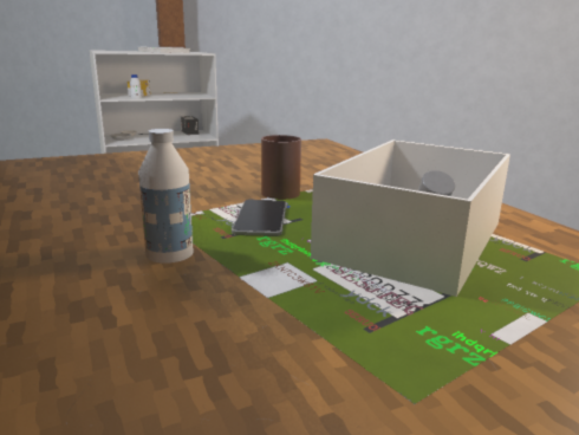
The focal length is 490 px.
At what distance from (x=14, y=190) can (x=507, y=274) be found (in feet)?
2.892

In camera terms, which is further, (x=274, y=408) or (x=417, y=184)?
(x=417, y=184)

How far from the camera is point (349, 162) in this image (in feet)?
2.335

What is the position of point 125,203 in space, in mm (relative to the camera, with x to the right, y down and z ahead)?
(-295, -25, 884)

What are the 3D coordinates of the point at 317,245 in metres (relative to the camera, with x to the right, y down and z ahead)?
(0.038, 0.038, 0.659)

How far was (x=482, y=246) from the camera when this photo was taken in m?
0.696

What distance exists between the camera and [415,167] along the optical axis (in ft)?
2.822

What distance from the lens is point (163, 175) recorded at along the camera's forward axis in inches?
24.15

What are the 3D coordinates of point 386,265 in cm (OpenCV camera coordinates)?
(12.4, 6.1, 61.2)

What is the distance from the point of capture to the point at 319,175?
62.6 centimetres

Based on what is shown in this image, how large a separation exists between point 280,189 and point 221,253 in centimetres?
26.6

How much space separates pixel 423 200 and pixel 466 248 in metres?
0.077

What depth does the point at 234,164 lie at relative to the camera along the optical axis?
1.178 metres

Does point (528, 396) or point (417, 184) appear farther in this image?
point (417, 184)

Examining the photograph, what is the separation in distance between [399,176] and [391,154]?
0.045 m

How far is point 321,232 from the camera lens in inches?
25.55

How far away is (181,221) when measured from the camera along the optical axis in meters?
0.644

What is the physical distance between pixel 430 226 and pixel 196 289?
0.288m

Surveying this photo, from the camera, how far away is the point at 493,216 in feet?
2.427

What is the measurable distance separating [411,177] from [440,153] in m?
0.068
